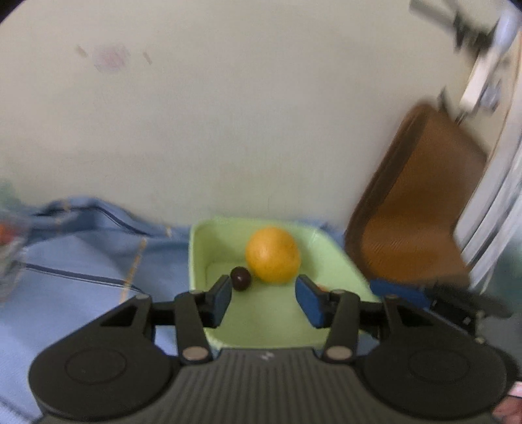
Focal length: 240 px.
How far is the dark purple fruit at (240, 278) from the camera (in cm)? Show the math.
True span ~ 2.5 cm
Edge pixels: (238, 266), (243, 290)
Span in pixels = sqrt((243 - 238)**2 + (290 - 266)**2) = 25 px
Depth = focal length * true span / span in pixels = 240 * 2.5 / 25 = 24.0 cm
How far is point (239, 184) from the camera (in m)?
0.288
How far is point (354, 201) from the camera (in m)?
0.350
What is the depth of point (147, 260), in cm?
23.4
